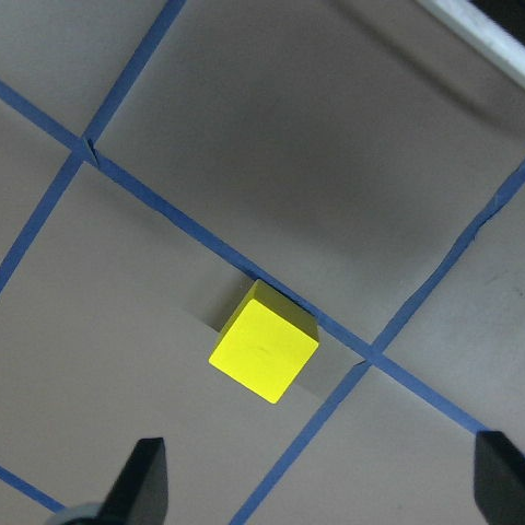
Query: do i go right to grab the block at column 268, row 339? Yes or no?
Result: No
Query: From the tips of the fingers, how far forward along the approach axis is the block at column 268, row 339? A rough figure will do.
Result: 6 in
